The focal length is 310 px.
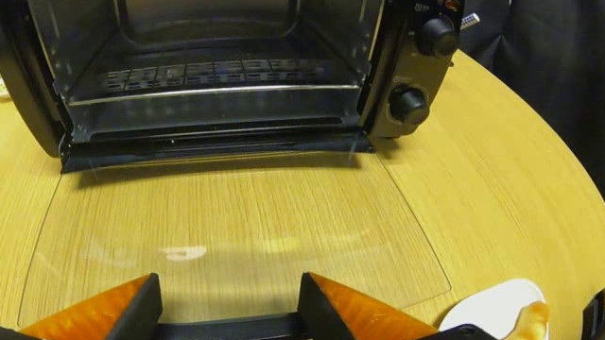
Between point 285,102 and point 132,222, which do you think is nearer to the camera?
point 132,222

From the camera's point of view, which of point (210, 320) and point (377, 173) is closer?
point (210, 320)

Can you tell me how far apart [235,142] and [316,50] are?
0.136m

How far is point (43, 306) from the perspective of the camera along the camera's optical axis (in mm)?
119

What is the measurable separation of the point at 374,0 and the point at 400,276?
0.210 m

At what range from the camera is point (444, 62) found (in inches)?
7.87

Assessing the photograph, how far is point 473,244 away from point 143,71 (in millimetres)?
336

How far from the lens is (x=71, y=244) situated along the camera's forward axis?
15.7 cm

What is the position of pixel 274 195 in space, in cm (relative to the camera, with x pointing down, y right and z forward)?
(2.1, -2.0, 21.9)

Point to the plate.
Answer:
[491, 305]

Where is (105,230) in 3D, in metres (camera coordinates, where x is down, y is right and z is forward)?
(0.050, -0.133, 0.171)

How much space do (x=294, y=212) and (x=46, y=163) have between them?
8.79 inches

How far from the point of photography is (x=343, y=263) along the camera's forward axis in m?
0.189

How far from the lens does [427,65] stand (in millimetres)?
200

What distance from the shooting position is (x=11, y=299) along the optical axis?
11.1 centimetres

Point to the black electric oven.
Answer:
[221,51]

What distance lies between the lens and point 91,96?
0.633 feet

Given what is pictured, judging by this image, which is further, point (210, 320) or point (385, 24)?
point (385, 24)

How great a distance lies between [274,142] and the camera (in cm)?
22.7
